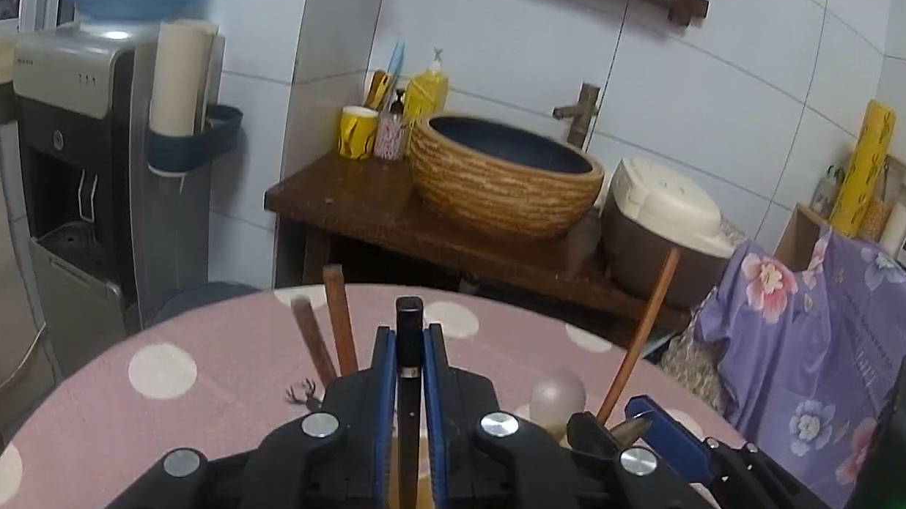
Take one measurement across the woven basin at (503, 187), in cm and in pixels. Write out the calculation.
Actual size ~ 35.5 cm
Edges: (407, 158), (594, 205)
Size in pixels = sqrt((594 - 407)**2 + (205 - 158)**2) = 193 px
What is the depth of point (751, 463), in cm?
14.0
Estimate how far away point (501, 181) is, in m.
0.706
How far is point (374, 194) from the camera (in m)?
0.858
